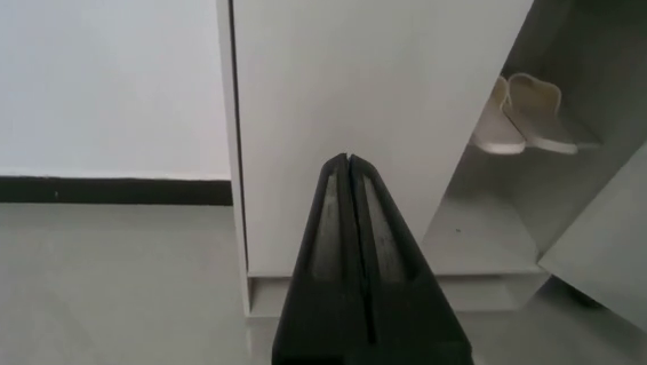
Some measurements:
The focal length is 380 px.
### Depth to the floor near [92, 293], please. I need it in inches. Leave out the unit.
26.1

### For the log: distance between the white slippers near [526, 117] and the floor near [92, 293]? I need it in inches. Leave out the unit.
30.7

### What's the range from the camera to the white slippers near [526, 117]? I need it in inches. Leave out the unit.
21.3

### Which one is more distant from the lens: the spot at pixel [132, 244] or the spot at pixel [474, 139]?
spot at pixel [132, 244]

### is the spot at pixel [183, 250] nearer to camera compared to the spot at pixel [89, 41]
No

